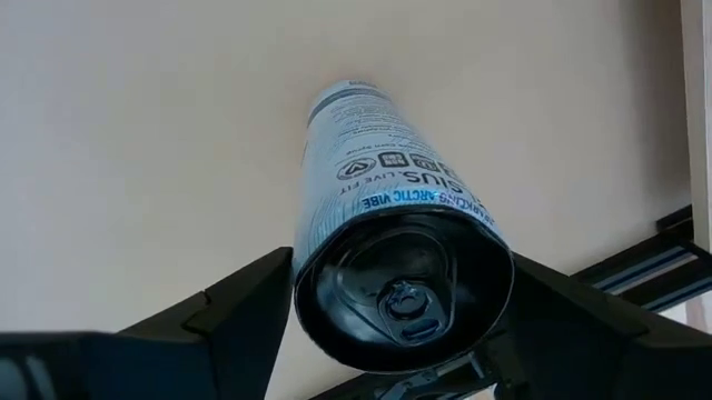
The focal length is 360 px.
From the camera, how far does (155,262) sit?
0.262m

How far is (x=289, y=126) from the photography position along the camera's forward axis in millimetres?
229

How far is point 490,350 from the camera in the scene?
11.37 inches

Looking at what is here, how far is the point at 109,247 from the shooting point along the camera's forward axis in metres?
0.252

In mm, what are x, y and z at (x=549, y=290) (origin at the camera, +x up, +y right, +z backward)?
(-19, 42, -78)

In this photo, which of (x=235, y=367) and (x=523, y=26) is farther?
(x=523, y=26)

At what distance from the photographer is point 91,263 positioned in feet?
0.842

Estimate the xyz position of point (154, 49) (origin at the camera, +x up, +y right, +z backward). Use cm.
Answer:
(8.6, -11.5, -20.2)

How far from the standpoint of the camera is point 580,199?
0.920 ft

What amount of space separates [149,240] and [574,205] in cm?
32.0

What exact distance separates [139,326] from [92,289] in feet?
0.862

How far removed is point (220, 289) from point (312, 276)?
0.064ft

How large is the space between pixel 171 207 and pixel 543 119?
262mm

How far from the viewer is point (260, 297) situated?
0.263 ft

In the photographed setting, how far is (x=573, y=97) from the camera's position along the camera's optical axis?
243 mm

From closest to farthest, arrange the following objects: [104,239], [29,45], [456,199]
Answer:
[456,199]
[29,45]
[104,239]

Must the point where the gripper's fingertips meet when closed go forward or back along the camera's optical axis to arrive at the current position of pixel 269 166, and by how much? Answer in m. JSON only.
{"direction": "forward", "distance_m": 0.131}

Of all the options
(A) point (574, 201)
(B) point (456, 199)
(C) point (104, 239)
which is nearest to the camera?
(B) point (456, 199)

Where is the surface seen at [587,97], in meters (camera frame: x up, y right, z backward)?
(0.072, 0.157, -0.244)

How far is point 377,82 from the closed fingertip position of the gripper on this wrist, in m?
0.148

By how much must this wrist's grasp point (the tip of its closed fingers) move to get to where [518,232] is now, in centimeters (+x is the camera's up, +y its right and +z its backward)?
(-0.6, 11.8, -17.8)

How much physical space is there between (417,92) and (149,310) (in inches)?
10.19

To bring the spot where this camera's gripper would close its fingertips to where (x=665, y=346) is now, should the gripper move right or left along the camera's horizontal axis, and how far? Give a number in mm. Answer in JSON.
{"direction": "right", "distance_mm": 37}

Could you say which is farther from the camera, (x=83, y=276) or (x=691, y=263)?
(x=691, y=263)

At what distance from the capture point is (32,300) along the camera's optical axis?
264mm

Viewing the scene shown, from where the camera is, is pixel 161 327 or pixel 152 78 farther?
pixel 152 78

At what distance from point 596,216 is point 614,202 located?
0.054 ft
